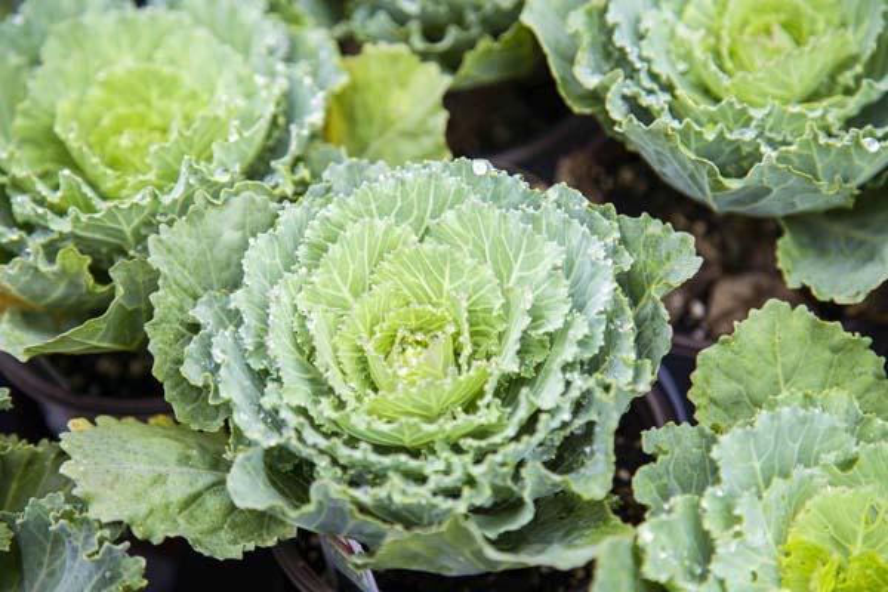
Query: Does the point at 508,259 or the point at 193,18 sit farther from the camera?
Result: point at 193,18
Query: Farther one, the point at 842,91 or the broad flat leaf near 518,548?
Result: point at 842,91
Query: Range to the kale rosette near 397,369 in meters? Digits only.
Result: 0.708
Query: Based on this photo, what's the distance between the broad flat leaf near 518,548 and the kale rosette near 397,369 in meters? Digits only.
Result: 0.089
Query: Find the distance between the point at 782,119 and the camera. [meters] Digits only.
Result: 0.810
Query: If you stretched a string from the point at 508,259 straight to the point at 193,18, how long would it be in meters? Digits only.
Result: 0.279
